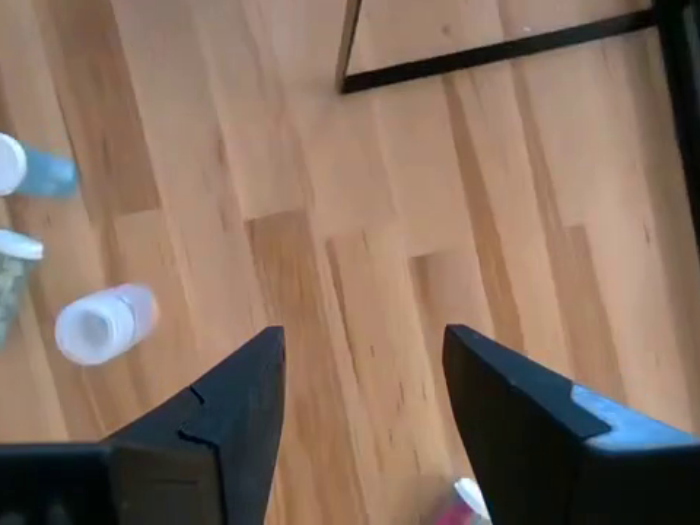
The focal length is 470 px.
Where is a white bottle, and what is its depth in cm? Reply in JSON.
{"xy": [105, 321], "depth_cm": 21.8}
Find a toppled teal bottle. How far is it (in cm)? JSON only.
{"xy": [15, 250], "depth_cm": 25.0}
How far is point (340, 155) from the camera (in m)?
0.28
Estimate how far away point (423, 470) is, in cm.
29.7
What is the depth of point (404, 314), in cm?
29.0
